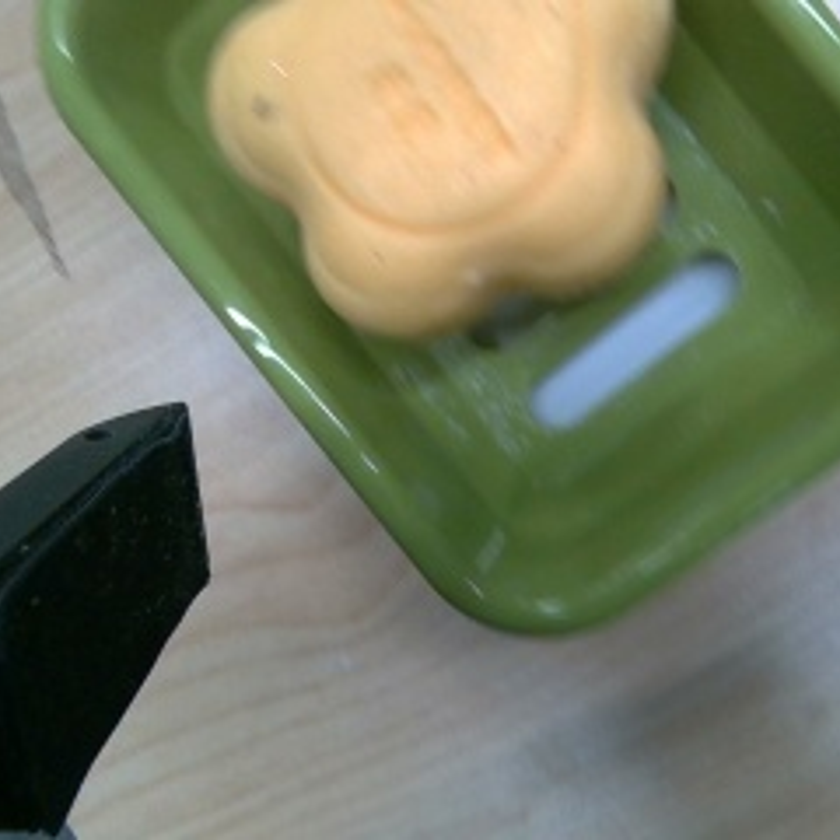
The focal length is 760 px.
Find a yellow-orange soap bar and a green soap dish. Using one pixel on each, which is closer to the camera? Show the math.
Yellow-orange soap bar: at (435, 120), depth ≈ 9.6 cm
Green soap dish: at (565, 446), depth ≈ 13.6 cm
Compare the depths: 9.6 < 13.6
Answer: yellow-orange soap bar
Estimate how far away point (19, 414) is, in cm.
16.3
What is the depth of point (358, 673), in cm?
16.0
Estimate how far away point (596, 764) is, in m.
0.155
